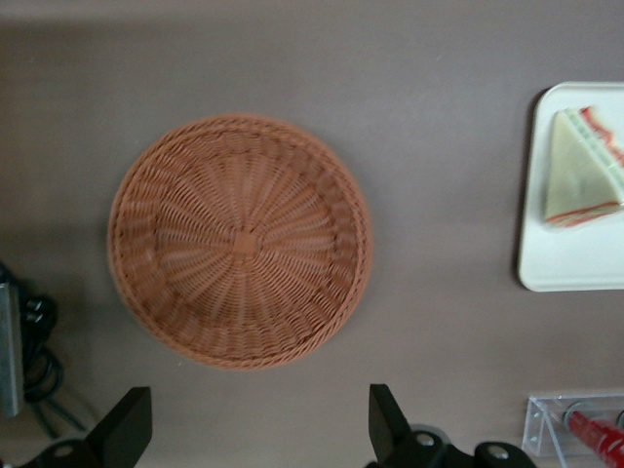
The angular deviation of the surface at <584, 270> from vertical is 88 deg.
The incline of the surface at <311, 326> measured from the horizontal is 60 deg.
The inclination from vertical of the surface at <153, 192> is 27 deg.
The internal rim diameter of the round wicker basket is 11 inches.
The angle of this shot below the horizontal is 79 deg.
